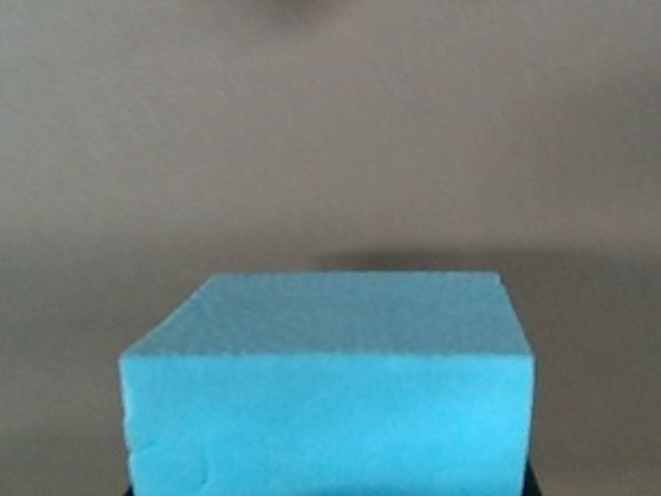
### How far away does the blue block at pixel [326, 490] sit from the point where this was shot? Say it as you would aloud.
Thirteen centimetres.

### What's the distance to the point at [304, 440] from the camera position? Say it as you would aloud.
Twelve centimetres.

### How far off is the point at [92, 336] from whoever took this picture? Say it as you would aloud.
Twenty-two centimetres.

